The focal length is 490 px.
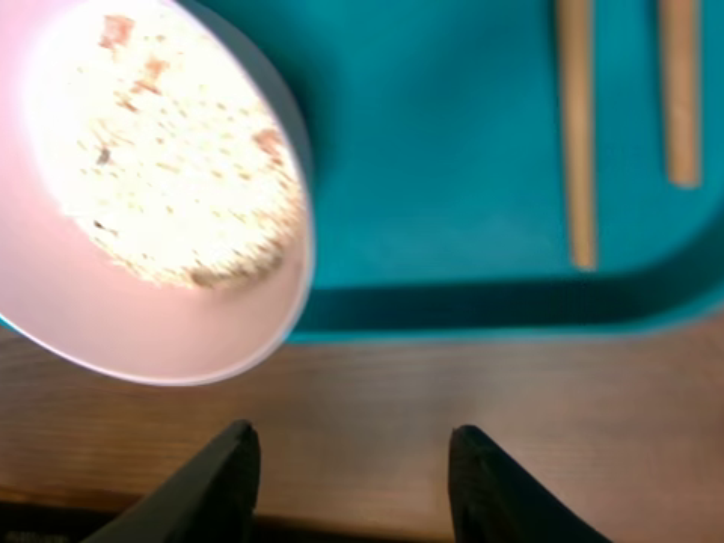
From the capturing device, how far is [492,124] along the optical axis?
14.2 cm

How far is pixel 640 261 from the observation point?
6.17 inches

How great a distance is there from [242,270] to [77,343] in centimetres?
5.9

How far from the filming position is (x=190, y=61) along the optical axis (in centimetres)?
13.6

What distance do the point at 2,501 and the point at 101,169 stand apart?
1.015ft

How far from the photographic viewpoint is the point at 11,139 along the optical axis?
0.482 feet

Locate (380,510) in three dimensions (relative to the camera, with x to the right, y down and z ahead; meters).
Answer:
(0.010, 0.127, 0.258)

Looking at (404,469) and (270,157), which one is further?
(404,469)

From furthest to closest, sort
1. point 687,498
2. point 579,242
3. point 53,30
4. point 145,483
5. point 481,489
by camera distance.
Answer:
point 145,483 > point 687,498 > point 579,242 > point 53,30 > point 481,489

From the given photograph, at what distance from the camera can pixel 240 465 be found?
0.081m

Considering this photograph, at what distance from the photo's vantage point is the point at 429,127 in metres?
0.146

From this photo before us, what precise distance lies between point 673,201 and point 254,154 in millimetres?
125

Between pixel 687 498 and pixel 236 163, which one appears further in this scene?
pixel 687 498

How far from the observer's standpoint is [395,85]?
0.142 metres

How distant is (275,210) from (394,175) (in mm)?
39

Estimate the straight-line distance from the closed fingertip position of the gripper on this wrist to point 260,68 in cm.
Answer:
8.9

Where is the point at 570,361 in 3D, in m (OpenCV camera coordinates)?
(0.080, 0.034, 0.187)

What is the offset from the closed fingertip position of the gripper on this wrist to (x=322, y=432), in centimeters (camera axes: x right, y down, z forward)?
(-1.7, 4.3, 13.8)

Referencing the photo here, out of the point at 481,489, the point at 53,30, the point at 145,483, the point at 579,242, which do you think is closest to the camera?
the point at 481,489

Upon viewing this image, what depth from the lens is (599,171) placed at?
14.4cm

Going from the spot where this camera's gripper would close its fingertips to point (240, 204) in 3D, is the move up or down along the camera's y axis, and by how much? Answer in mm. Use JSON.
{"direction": "up", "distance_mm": 55}

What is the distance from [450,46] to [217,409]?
192 mm

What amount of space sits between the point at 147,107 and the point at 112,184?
0.031m

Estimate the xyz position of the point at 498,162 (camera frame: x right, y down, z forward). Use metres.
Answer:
(0.041, -0.033, 0.148)

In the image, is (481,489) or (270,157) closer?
(481,489)

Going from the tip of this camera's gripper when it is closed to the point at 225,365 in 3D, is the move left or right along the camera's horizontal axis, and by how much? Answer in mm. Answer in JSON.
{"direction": "left", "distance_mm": 40}

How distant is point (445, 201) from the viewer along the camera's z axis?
0.157 m
